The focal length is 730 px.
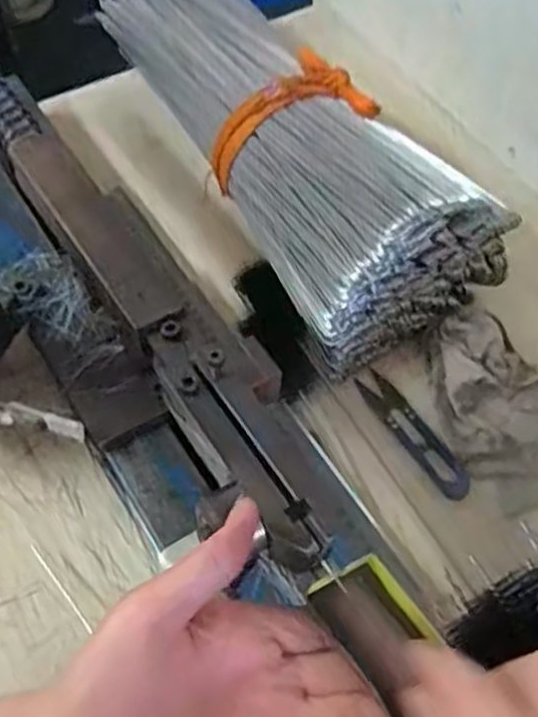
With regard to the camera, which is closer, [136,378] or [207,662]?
[207,662]

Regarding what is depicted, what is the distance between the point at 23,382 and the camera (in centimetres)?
54.8

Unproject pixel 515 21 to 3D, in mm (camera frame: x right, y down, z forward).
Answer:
(200, -271, 606)

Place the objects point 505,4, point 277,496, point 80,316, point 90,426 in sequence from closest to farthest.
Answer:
point 277,496 < point 90,426 < point 80,316 < point 505,4

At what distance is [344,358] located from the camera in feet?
1.739

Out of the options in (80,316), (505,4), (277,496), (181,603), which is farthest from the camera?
(505,4)

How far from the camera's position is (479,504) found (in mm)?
495

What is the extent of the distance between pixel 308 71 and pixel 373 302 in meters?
0.217

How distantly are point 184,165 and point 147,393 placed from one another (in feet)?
0.917

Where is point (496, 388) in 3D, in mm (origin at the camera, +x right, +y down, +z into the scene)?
(161, 22, 512)

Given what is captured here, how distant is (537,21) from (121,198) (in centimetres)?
36.9

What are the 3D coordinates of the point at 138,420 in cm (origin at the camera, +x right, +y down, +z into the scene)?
(-8.4, 4.1, 47.6)

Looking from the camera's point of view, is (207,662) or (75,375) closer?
(207,662)

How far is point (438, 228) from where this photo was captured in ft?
1.565

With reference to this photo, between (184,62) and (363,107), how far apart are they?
6.37 inches

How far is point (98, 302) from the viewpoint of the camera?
1.727 ft

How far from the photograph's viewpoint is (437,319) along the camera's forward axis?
1.835 feet

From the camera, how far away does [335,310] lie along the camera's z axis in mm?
497

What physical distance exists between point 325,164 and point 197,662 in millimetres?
364

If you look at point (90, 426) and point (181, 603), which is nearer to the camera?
point (181, 603)

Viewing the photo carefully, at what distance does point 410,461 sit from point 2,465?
28.7 cm

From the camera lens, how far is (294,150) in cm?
55.2

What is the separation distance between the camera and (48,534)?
490mm
